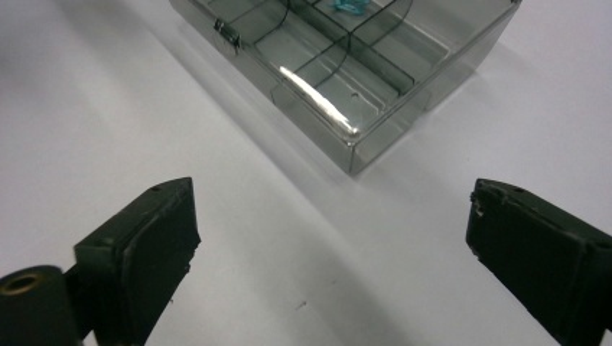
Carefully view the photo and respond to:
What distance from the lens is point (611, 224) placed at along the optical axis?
157 millimetres

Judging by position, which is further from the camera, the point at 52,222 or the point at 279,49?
the point at 279,49

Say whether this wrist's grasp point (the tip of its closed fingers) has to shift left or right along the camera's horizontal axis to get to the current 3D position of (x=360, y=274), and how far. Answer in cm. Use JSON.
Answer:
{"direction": "right", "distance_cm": 1.9}

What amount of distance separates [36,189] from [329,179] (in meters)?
0.18

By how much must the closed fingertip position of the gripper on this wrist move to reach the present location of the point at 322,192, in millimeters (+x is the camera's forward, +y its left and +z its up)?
(62, -1, -2)

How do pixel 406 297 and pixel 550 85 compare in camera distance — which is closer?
pixel 406 297

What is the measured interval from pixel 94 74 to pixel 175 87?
65mm

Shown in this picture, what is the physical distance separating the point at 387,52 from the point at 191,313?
19.4 cm

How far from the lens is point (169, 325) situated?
151 mm

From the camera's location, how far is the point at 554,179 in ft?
0.55

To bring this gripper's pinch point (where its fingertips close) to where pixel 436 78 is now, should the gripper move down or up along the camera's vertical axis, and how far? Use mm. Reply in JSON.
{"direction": "up", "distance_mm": 55}

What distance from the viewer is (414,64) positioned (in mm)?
203

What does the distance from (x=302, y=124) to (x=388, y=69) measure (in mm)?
73

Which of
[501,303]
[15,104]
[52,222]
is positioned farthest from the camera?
[15,104]

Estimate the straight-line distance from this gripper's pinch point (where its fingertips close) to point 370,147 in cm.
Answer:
5.6

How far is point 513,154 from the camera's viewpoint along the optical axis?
0.577 ft

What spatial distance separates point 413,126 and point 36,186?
0.23 meters

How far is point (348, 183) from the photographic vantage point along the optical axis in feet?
0.57

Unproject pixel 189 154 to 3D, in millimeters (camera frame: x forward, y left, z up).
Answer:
(190, 70, 11)

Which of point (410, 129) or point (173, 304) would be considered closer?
point (173, 304)

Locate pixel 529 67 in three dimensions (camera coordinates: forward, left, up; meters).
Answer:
(0.199, -0.143, 0.068)

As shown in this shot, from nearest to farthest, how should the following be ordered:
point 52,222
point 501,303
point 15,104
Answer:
point 501,303 → point 52,222 → point 15,104

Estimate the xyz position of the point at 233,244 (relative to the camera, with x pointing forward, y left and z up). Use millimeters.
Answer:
(166, 38, -38)

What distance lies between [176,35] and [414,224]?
21.3 cm

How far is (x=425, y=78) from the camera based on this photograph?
14.5cm

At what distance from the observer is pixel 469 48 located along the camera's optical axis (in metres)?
0.15

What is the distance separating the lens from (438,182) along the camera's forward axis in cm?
17.2
